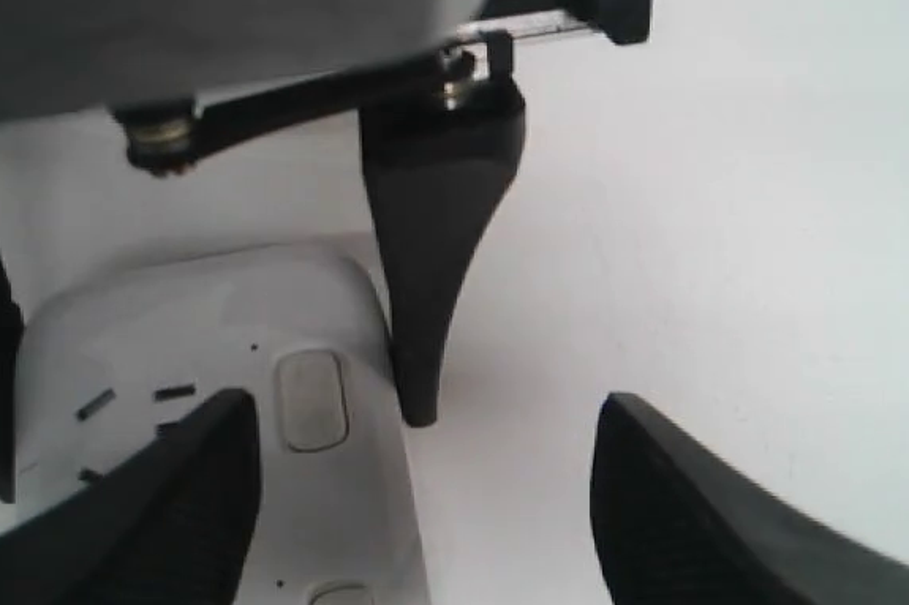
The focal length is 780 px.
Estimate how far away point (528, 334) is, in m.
0.182
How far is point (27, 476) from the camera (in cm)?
14.4
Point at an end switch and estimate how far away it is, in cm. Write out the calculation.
Location: (312, 402)
Edge pixels: (304, 351), (318, 450)
Apparent size = sqrt((318 - 304)^2 + (450 - 351)^2) = 100 px
Physical size: about 1.9 cm
Depth = focal length * physical size / apparent size = 780 * 1.9 / 100 = 14.8 cm
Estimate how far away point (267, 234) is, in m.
0.189
